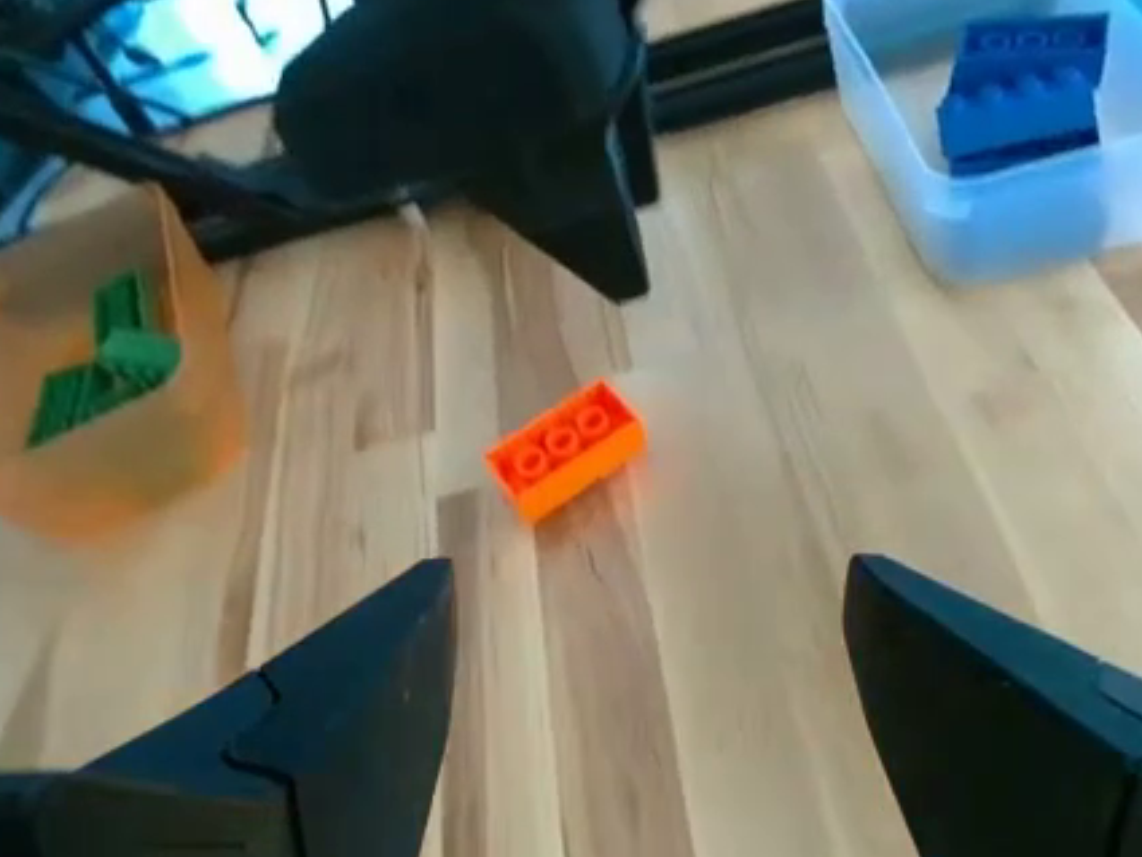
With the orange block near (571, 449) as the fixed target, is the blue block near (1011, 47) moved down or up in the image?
down
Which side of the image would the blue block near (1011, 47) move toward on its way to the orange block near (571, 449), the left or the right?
left
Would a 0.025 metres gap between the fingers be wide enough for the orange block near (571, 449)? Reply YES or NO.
NO.
